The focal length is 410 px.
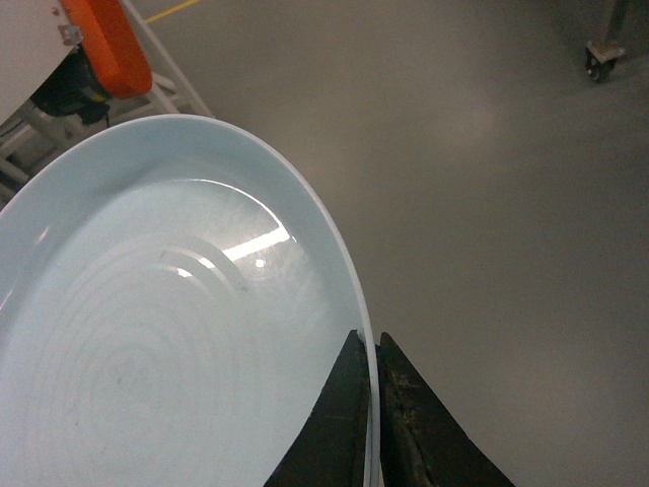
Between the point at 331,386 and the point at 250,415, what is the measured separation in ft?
0.159

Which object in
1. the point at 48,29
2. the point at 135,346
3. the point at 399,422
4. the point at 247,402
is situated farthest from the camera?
the point at 48,29

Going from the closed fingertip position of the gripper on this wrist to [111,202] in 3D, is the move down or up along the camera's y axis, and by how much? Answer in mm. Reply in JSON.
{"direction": "up", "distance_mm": 42}

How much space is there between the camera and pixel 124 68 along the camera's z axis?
1.176 m

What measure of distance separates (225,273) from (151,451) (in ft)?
0.189

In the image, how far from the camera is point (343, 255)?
9.6cm

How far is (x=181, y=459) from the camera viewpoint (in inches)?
4.59

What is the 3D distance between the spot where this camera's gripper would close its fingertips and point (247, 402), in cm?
4.1

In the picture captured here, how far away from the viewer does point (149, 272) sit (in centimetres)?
14.4

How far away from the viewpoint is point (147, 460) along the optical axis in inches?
4.74

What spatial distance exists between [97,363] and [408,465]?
0.390 feet

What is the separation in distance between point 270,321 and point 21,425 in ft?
0.328

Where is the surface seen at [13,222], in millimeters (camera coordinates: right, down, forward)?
(-120, -11, 153)

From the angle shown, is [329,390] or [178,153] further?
[178,153]

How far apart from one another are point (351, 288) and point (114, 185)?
112mm

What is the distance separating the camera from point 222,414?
0.117m

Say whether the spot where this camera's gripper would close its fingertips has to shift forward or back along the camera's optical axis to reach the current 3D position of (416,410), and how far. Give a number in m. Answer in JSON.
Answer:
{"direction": "back", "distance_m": 0.030}

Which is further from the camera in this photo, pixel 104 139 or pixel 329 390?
pixel 104 139

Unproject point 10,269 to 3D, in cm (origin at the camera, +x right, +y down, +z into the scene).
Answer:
(-12.5, 0.7, 15.7)

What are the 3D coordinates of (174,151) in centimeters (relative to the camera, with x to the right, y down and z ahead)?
(-5.6, -3.6, 14.5)

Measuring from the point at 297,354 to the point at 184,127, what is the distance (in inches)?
3.34

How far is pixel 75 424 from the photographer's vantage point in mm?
135

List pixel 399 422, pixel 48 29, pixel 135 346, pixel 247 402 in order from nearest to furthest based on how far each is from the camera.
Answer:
pixel 399 422 < pixel 247 402 < pixel 135 346 < pixel 48 29

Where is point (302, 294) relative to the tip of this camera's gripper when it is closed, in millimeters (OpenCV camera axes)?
(-17, -10, 18)

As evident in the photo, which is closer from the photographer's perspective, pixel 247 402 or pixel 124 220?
pixel 247 402

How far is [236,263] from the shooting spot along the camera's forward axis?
0.132m

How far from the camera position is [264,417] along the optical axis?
111 millimetres
